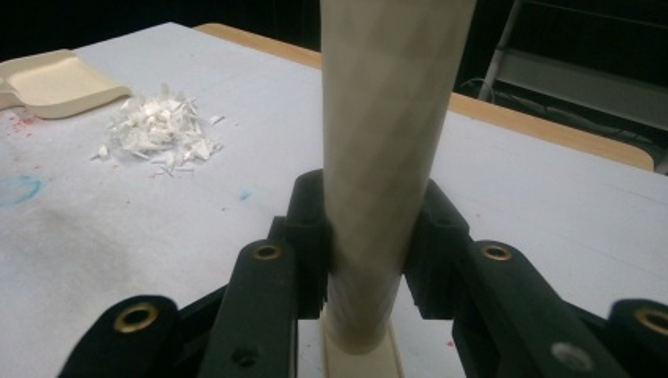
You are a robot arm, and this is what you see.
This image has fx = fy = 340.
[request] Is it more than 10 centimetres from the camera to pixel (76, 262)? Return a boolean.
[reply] True
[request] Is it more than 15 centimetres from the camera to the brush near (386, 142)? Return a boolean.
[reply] False
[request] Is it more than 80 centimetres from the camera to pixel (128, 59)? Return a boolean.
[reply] False
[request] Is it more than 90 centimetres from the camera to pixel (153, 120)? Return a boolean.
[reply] False
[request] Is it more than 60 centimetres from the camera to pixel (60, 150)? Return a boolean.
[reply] False
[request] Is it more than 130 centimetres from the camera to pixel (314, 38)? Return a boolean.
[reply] True
